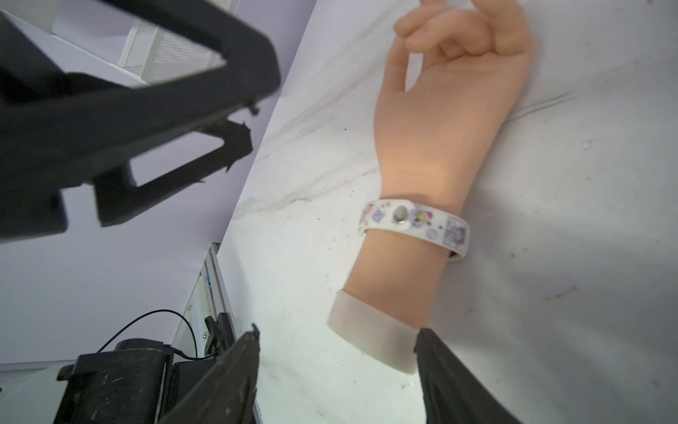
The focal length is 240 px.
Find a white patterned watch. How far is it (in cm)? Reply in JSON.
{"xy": [403, 217], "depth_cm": 11.4}
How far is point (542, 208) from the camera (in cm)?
11.9
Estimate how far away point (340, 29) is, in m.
0.352
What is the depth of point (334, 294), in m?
0.212
